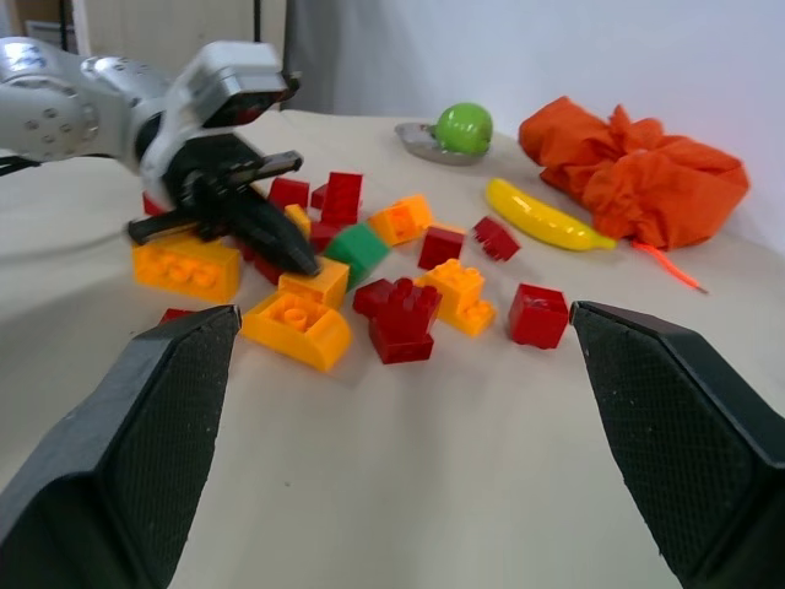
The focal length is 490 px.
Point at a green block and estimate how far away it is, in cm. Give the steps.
Location: (356, 246)
Endpoints: (340, 232), (371, 271)
Apparent size = √((371 - 340)² + (271 - 232)²) = 50 px
Actual size ≈ 3.5 cm
Depth = focal length · actual size / apparent size = 490 · 3.5 / 50 = 34.3 cm
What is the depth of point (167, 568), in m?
0.068
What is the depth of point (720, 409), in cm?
6.2
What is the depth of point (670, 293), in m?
0.435
